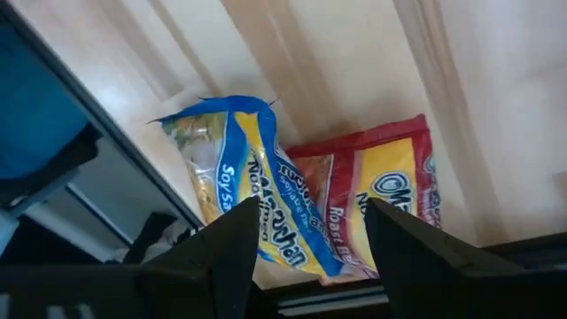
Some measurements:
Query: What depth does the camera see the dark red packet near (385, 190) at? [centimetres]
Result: 16.4cm.
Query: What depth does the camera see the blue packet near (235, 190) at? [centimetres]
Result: 17.8cm.
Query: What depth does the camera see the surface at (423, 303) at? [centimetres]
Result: 7.0cm.
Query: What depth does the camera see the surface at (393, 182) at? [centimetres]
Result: 16.3cm.
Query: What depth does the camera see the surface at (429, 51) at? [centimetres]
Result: 16.4cm.
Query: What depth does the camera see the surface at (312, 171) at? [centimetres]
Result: 18.9cm.
